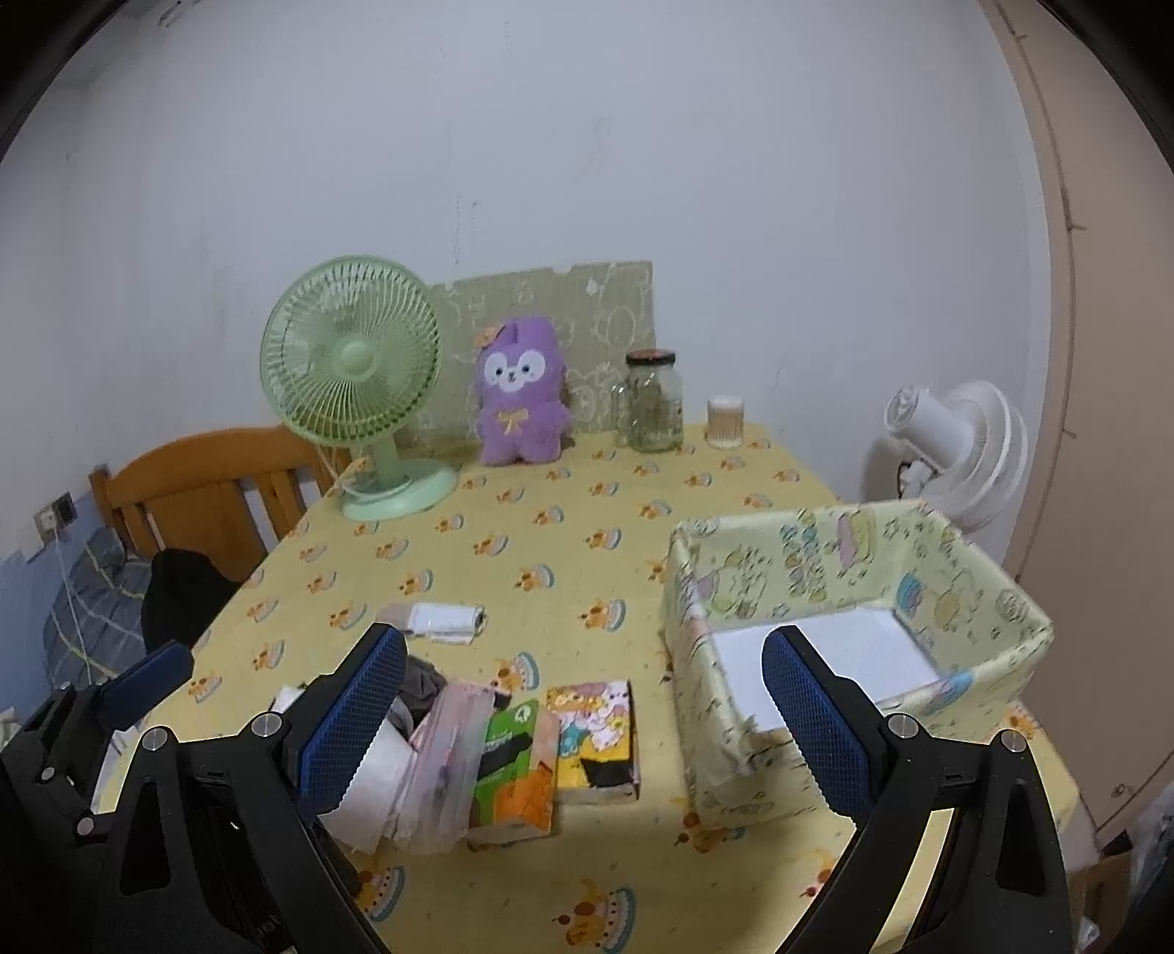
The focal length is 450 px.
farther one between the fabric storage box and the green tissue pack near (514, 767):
The fabric storage box
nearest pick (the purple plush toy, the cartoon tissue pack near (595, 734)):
The cartoon tissue pack
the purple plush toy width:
12.3 centimeters
